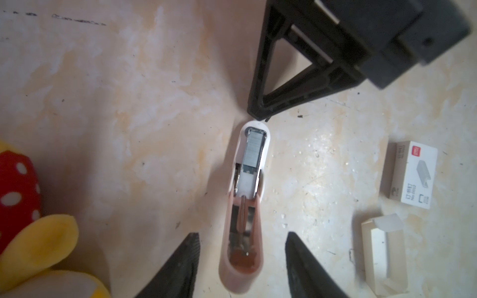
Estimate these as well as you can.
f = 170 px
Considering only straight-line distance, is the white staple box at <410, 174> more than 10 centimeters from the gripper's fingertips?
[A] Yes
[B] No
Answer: A
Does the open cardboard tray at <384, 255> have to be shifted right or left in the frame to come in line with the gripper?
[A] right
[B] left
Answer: B
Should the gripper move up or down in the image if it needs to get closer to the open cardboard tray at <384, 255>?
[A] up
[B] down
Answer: B
